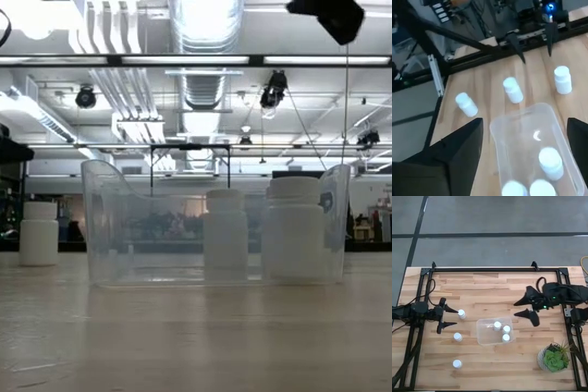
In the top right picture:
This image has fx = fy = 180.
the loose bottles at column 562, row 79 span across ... 0.040 m
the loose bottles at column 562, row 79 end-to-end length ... 0.077 m
